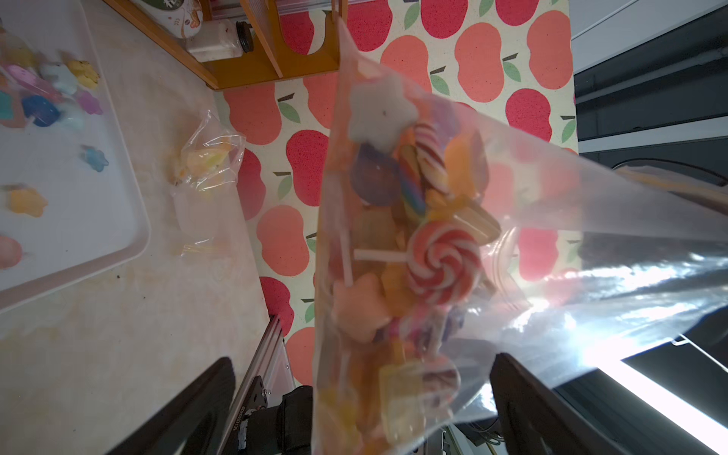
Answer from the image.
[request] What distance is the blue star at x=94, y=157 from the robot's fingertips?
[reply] The blue star at x=94, y=157 is located 32.2 cm from the end effector's fingertips.
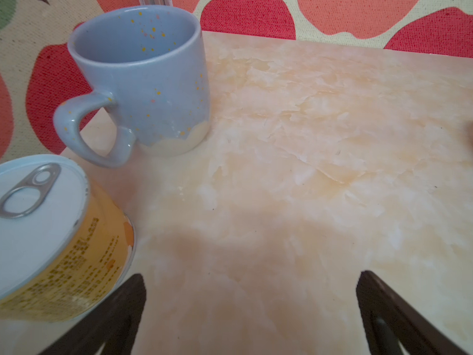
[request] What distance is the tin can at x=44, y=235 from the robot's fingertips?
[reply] The tin can at x=44, y=235 is located 10.0 cm from the end effector's fingertips.
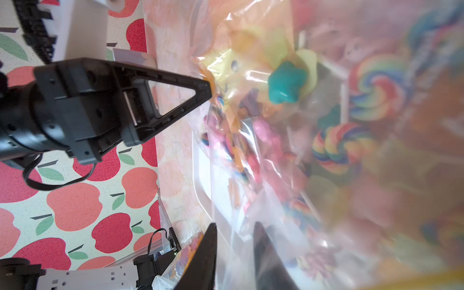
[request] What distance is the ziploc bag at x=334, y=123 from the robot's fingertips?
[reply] The ziploc bag at x=334, y=123 is located 7.8 cm from the end effector's fingertips.
